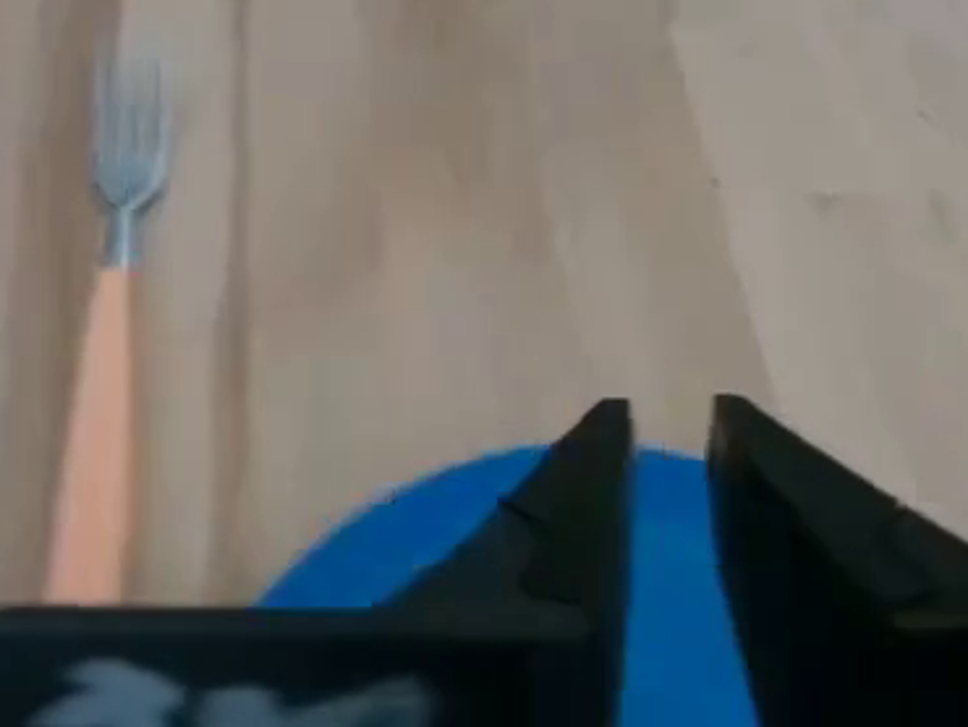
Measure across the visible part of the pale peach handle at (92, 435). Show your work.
True size ≈ 1.9 cm
Edges: (69, 432), (133, 441)
Apparent size = √((133 - 69)² + (441 - 432)²) = 65 px
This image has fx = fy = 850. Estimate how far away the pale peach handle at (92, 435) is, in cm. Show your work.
Depth = focal length · true size / apparent size = 850 · 1.9 / 65 = 24.8 cm
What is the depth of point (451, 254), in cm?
31.3
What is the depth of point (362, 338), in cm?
28.8
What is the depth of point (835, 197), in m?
0.38
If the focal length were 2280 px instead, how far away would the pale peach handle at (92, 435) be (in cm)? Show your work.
Depth = focal length · true size / apparent size = 2280 · 1.9 / 65 = 66.6 cm
